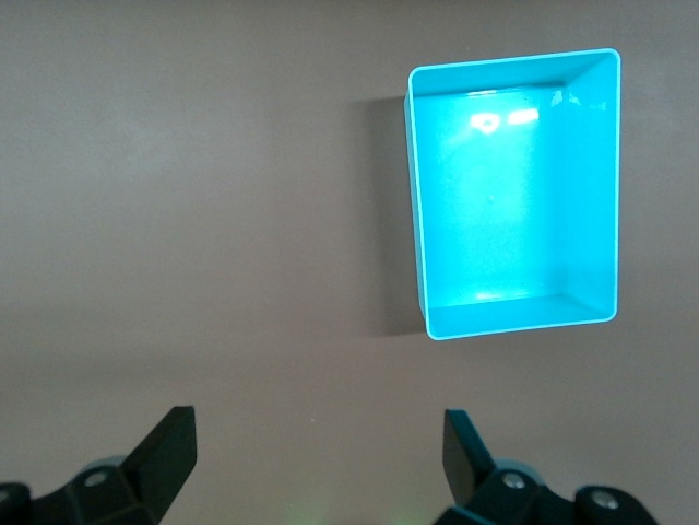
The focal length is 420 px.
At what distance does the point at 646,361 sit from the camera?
0.647 metres

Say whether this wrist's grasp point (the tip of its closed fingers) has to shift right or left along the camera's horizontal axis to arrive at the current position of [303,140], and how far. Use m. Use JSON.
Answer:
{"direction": "left", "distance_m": 0.056}

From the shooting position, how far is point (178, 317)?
61.4 centimetres

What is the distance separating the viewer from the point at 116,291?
0.604 metres

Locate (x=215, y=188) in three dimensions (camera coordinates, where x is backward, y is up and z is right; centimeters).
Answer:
(-58.4, 10.4, -18.9)

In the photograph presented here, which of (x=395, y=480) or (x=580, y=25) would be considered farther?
(x=395, y=480)

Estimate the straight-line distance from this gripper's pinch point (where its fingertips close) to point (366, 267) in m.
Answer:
0.450

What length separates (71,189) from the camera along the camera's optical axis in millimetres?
578

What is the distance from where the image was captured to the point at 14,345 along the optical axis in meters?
0.614

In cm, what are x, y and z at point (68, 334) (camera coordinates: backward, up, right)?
(-61.3, -10.2, -41.6)

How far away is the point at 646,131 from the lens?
23.08 inches

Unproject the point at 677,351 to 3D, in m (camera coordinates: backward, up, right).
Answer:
(-0.645, -0.135, 0.502)

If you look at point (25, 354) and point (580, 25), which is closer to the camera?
point (580, 25)

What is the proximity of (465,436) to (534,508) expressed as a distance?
31 millimetres

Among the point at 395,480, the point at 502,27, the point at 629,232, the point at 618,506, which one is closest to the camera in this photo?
the point at 618,506

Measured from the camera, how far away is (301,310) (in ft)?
2.026

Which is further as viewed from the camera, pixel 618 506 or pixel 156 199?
pixel 156 199

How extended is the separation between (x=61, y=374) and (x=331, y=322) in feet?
1.346

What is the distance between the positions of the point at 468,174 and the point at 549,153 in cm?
11.9

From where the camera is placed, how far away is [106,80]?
1.820 ft

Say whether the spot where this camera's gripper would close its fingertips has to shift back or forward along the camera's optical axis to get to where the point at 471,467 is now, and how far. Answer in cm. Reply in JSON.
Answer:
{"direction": "back", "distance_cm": 5.0}

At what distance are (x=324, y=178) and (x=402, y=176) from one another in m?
0.108

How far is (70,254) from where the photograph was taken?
1.947ft

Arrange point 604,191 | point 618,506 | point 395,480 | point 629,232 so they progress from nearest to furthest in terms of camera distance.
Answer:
point 618,506 → point 604,191 → point 629,232 → point 395,480

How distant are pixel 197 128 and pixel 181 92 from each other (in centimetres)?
5.0

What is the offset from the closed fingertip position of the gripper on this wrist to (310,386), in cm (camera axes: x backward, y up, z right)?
(-47.5, -12.5, -5.2)

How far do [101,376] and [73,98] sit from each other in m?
0.394
